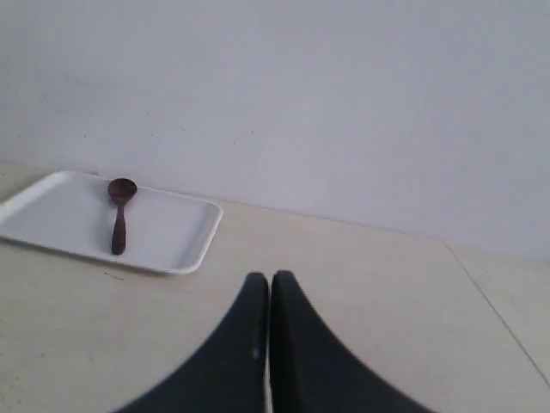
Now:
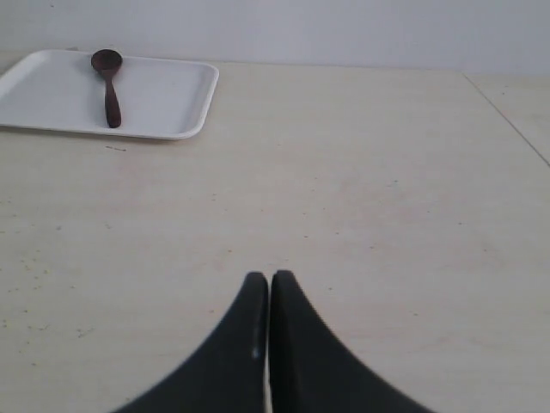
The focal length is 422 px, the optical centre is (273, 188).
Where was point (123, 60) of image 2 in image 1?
[137, 190]
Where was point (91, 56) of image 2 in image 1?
[109, 182]
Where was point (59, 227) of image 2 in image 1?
[43, 355]
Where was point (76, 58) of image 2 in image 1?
[94, 182]
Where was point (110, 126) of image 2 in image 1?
[113, 253]
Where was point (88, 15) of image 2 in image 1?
[115, 148]
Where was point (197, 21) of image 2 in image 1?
[210, 166]
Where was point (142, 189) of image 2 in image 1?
[132, 323]
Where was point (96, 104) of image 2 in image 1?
[104, 229]
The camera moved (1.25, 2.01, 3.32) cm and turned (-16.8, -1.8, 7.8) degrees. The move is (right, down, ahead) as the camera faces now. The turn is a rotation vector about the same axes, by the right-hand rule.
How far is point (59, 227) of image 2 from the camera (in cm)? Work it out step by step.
Same point in image 1: (43, 355)
Lens distortion: small
Without the rotation = (43, 355) rotated by (16.8, 1.8, -7.8) degrees = (91, 248)
Disparity in x = 91 - 59 = 32 px
Pixels from centre = 91 - 273 = -182 px
Depth = (focal length * move right - pixels from centre * move ahead) / disparity = (422 * 1.25 - (-182) * 3.32) / 32 = (527.5 - (-604.24)) / 32 = 1131.74 / 32 = 35.4 cm
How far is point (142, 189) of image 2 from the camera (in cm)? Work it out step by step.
Same point in image 1: (132, 323)
Lens distortion: small
Without the rotation = (132, 323) rotated by (16.8, 1.8, -7.8) degrees = (164, 210)
Disparity in x = 164 - 142 = 22 px
Pixels from centre = 164 - 273 = -109 px
Depth = (focal length * move right - pixels from centre * move ahead) / disparity = (422 * 1.25 - (-109) * 3.32) / 22 = (527.5 - (-361.88)) / 22 = 889.38 / 22 = 40.4 cm
